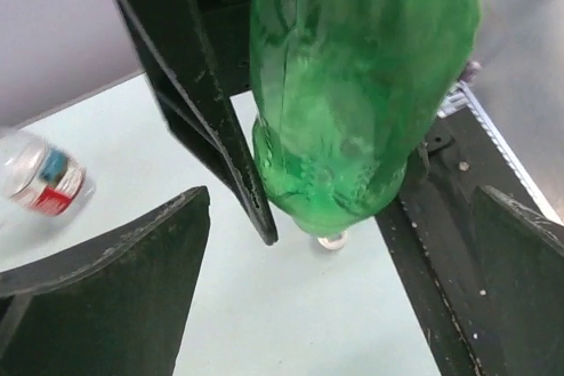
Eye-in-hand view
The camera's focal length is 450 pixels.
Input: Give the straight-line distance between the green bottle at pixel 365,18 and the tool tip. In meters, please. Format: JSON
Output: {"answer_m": 0.069}
